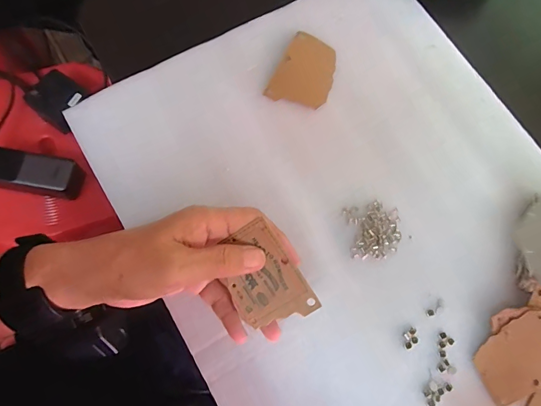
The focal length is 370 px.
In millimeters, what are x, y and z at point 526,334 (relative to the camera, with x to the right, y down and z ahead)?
(205, 105, 302)

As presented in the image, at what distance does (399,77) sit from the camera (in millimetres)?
378

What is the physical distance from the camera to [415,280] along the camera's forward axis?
0.317 m

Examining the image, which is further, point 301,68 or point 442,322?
point 301,68

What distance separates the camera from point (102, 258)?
236 mm

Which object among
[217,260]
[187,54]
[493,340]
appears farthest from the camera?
[187,54]

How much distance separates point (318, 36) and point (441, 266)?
0.246 meters

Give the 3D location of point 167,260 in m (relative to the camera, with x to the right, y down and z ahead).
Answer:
(-0.065, 0.036, 0.235)

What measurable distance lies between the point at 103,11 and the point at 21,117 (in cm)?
33.7

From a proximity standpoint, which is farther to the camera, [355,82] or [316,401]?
[355,82]

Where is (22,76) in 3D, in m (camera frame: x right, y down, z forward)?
(-0.437, -0.222, 0.655)

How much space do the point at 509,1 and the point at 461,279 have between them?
0.337 m

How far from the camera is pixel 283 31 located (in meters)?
0.368

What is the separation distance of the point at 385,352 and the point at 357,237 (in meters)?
0.094

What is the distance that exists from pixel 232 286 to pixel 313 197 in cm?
11.1

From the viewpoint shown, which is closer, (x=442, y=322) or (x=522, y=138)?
(x=442, y=322)

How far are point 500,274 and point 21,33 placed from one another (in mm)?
1095

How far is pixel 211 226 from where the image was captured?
0.843ft

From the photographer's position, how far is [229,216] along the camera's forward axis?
10.38 inches

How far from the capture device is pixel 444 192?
1.167 feet

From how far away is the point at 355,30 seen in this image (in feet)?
1.250

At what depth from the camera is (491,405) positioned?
294 millimetres

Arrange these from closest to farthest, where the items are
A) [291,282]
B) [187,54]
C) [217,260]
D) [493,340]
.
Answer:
[217,260]
[291,282]
[493,340]
[187,54]
